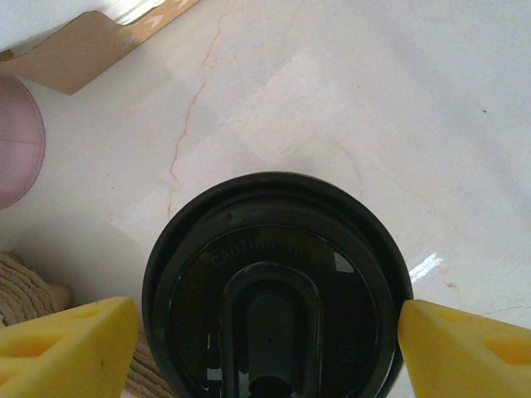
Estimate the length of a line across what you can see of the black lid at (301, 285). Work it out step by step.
Actual size ≈ 8.5 cm
Opposite edges: (143, 285), (410, 285)
Size in pixels = 410 - 143 = 267 px
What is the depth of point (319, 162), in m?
0.207
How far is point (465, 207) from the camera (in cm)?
20.1
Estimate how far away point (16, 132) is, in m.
0.200
